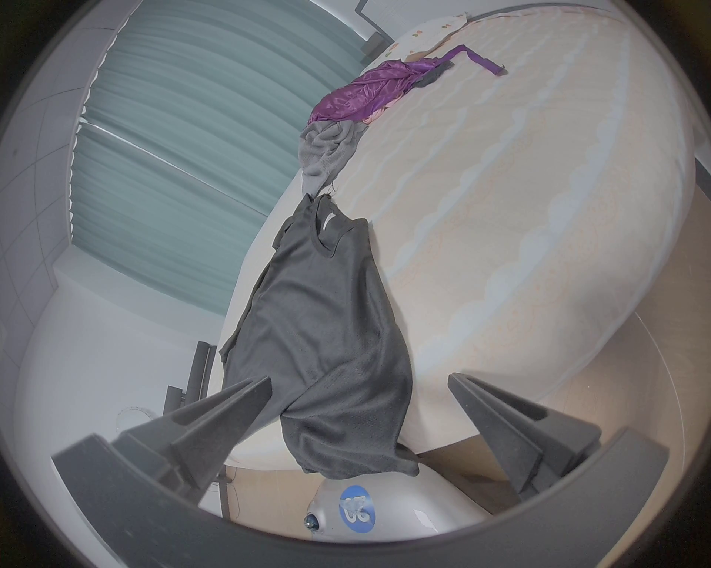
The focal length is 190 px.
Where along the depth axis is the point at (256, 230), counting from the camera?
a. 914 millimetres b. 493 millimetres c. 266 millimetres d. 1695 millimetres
d
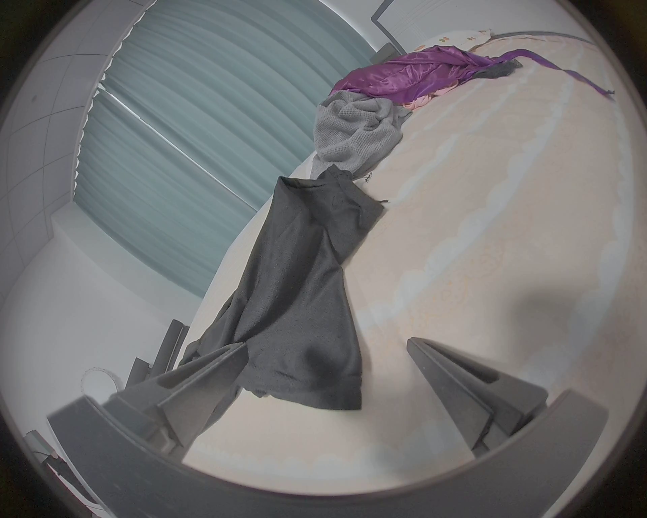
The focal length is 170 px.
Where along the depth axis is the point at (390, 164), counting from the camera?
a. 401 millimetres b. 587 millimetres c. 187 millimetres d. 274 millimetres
c
